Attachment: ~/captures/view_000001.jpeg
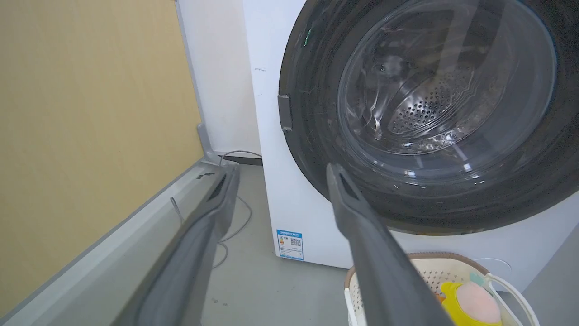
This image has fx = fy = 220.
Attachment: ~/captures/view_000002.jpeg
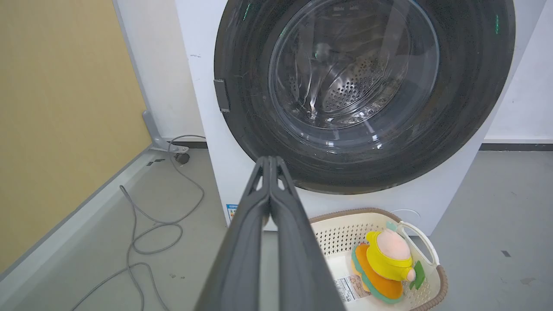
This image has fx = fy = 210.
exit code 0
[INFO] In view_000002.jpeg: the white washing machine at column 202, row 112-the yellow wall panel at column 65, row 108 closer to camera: the white washing machine
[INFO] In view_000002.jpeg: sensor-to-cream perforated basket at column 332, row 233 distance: 56 centimeters
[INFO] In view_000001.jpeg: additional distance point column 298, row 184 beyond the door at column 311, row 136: 9 centimeters
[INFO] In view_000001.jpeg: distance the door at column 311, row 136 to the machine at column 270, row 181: 16 centimeters
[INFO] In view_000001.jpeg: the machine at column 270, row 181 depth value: 50 centimeters
